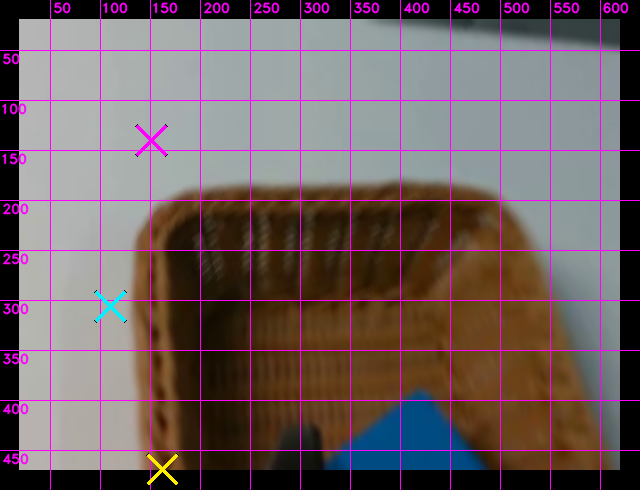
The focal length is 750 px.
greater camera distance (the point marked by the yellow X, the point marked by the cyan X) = point marked by the cyan X
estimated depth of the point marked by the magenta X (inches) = 18
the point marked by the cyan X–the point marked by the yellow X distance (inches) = 5
